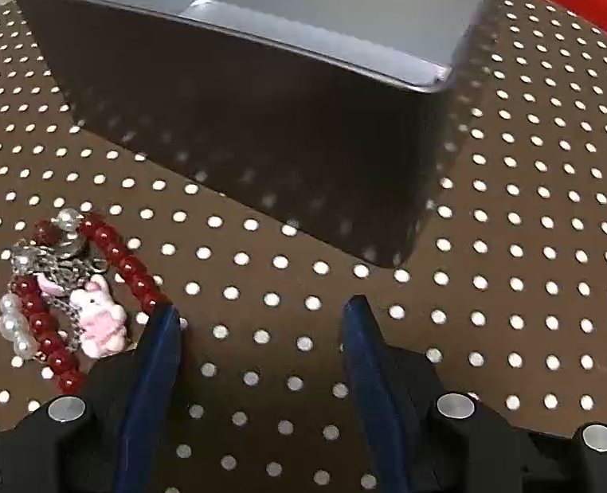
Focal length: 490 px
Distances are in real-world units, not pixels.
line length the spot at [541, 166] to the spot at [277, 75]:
4.4 inches
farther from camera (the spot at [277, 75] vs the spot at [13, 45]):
The spot at [13, 45]
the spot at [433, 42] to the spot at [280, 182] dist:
3.7 inches
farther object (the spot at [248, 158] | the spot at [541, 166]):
The spot at [541, 166]
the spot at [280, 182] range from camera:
5.5 inches
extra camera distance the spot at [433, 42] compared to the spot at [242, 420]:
2.2 inches
